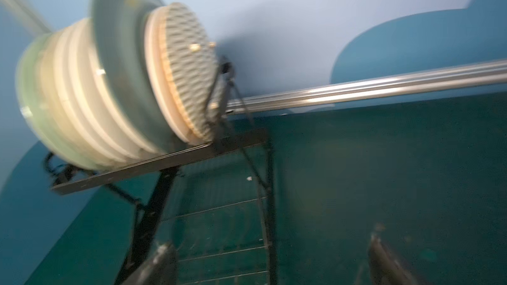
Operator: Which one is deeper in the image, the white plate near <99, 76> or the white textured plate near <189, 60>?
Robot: white textured plate
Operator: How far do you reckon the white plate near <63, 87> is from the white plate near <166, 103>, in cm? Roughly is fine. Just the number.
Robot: 11
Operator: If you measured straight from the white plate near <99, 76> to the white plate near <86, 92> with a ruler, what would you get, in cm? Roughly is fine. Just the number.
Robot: 3
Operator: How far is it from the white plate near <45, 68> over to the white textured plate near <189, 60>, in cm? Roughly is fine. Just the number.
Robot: 15
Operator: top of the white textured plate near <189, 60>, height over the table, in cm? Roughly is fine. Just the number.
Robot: 36
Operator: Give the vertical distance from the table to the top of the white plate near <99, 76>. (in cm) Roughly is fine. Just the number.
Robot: 37
